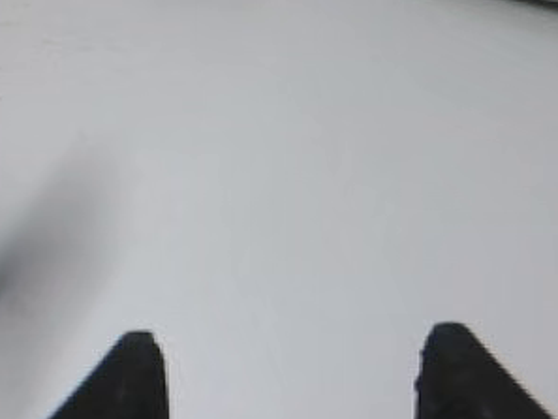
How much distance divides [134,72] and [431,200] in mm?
165

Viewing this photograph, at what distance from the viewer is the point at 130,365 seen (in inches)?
4.15

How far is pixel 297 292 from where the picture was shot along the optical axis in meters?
0.393

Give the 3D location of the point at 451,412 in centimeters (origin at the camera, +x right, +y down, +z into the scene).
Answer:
(1.9, 2.2, 9.9)

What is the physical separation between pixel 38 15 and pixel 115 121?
0.088 metres

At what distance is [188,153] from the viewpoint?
1.440ft

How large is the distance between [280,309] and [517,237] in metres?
0.113

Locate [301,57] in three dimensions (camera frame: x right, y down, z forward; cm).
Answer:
(1.2, -7.9, 48.0)

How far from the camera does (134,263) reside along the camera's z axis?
0.400 metres

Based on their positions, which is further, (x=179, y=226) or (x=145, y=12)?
(x=145, y=12)

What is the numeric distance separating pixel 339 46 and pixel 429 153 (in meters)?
0.084

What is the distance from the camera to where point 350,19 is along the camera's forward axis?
49.8cm

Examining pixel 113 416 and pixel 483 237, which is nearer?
pixel 113 416

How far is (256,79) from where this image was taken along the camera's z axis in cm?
46.9

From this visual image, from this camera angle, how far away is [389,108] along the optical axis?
459 millimetres

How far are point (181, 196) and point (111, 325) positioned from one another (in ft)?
0.236

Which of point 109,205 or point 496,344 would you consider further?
point 109,205

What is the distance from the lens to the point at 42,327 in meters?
0.381

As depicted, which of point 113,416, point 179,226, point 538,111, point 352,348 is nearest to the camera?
point 113,416

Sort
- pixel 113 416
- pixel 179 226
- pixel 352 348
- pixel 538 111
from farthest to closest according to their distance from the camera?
pixel 538 111 → pixel 179 226 → pixel 352 348 → pixel 113 416

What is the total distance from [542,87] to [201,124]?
6.88 inches

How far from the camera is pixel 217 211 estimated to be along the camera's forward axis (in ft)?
1.372

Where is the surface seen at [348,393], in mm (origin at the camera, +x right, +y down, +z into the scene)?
(28, 73, 365)
